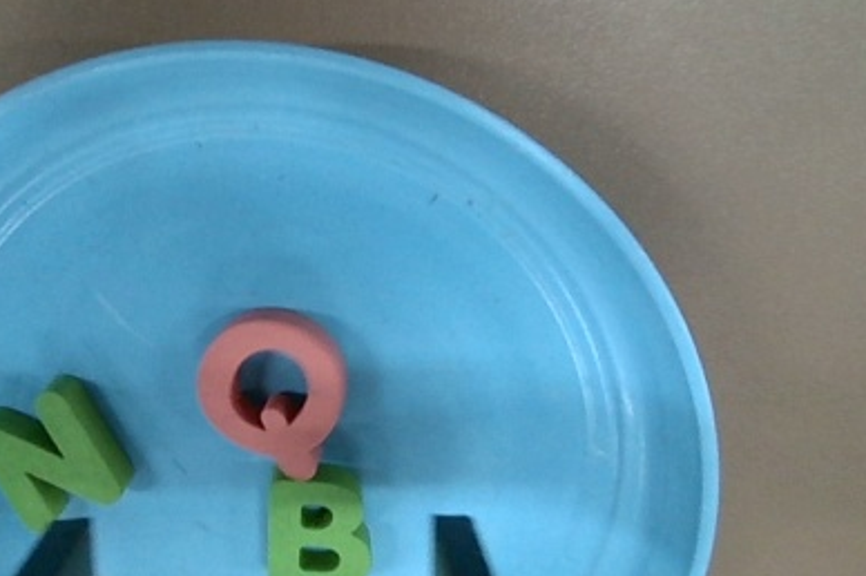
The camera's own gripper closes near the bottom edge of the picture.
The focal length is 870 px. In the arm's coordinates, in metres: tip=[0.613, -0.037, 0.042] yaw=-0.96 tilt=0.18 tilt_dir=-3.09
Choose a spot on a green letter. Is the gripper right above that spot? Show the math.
Green letter: pixel (320, 543)
Spot straight below the gripper: (282, 464)
Offset right in the picture ≈ 0.008 m
Offset up in the picture ≈ -0.019 m
Picture right, in the arm's axes = (cos(yaw), sin(yaw)) = (cos(-0.96), sin(-0.96)) = (0.574, -0.819)
Picture up, in the arm's axes = (-sin(yaw), cos(yaw)) = (0.819, 0.574)
Move = offset right × picture right + offset up × picture up = 0.008 × (0.574, -0.819) + (-0.019) × (0.819, 0.574) = (-0.011, -0.017) m
Goal = tip + move = (0.613, -0.037) + (-0.011, -0.017) = (0.602, -0.054) m
Distance to move = √((-0.011)² + (-0.017)²) = 0.02025 m
Lined up (within 0.02 m)? 0.02025 ≥ 0.02, so no
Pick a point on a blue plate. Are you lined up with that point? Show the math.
Blue plate: pixel (141, 197)
Spot straight below the gripper: (282, 464)
Offset right in the picture ≈ -0.029 m
Offset up in the picture ≈ 0.062 m
Picture right, in the arm's axes = (cos(yaw), sin(yaw)) = (cos(-0.96), sin(-0.96)) = (0.574, -0.819)
Picture up, in the arm's axes = (-sin(yaw), cos(yaw)) = (0.819, 0.574)
Move = offset right × picture right + offset up × picture up = -0.029 × (0.574, -0.819) + 0.062 × (0.819, 0.574) = (0.034, 0.059) m
Goal = tip + move = (0.613, -0.037) + (0.034, 0.059) = (0.647, 0.022) m
Distance to move = √(0.034² + 0.059²) = 0.068 m
Lined up (within 0.02 m)? 0.068 ≥ 0.02, so no
